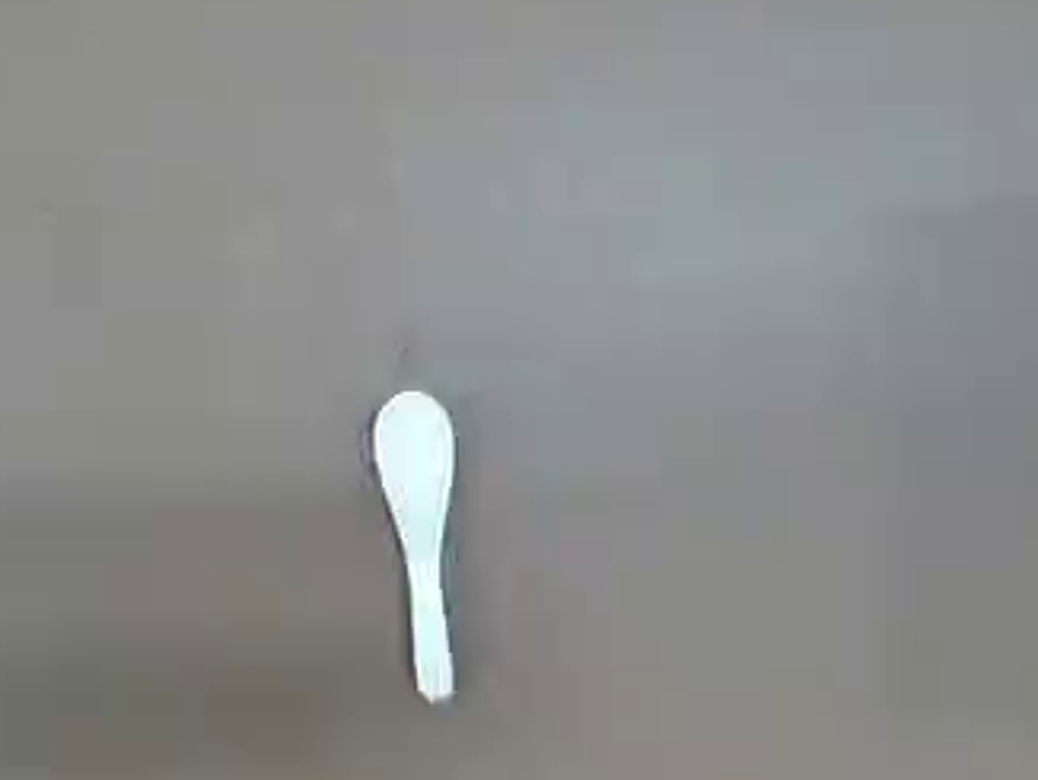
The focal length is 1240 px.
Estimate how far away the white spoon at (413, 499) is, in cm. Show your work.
Real size: about 12.0 cm
Edges: (413, 393), (413, 644)
Size in pixels = 644 - 393 = 251 px
Distance from the camera = focal length * real size / size in pixels = 1240 * 12.0 / 251 = 59.3 cm
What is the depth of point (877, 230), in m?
0.57
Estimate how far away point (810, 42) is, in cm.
55.8
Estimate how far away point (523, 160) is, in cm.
56.6
